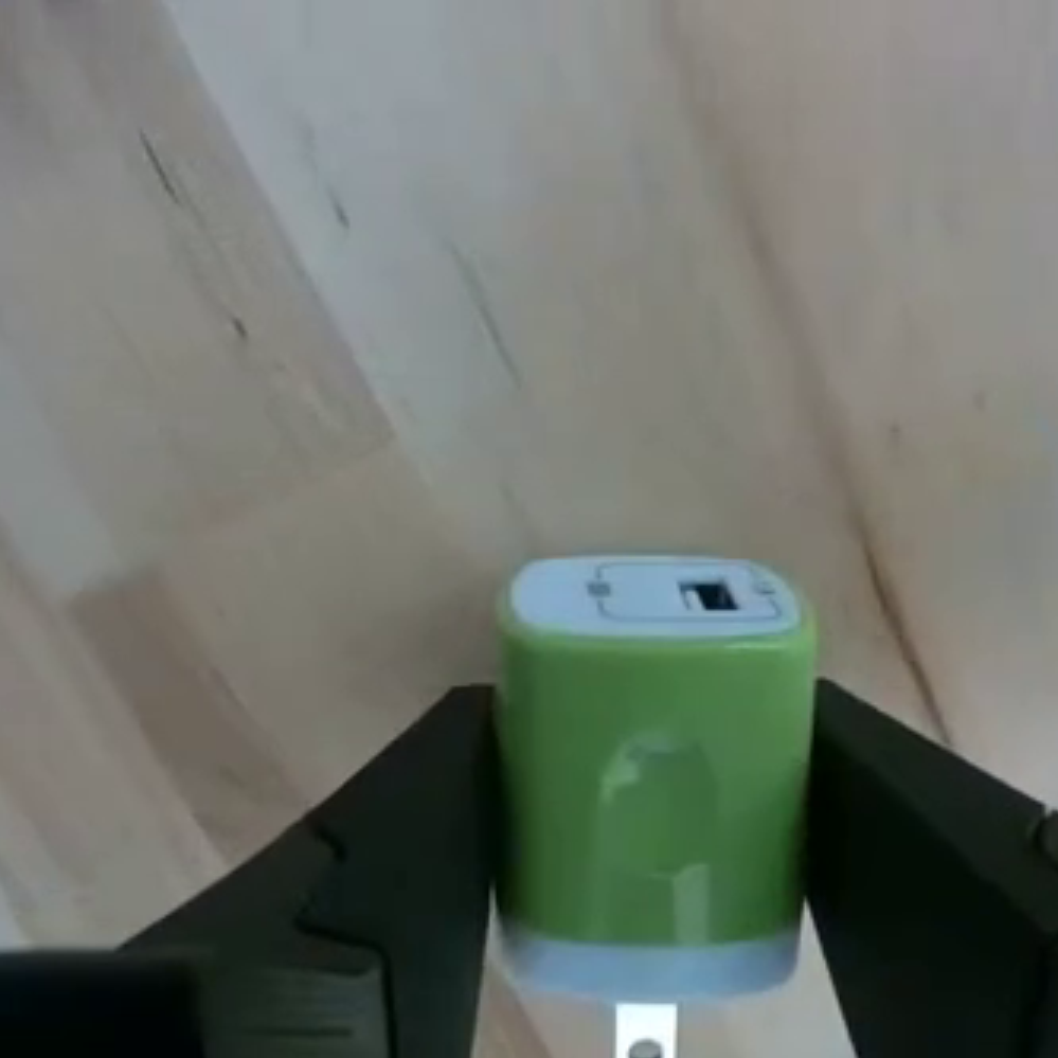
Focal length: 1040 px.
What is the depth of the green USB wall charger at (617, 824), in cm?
9.3
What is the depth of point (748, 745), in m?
0.088
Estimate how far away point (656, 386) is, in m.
0.109
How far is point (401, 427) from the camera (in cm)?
11.1
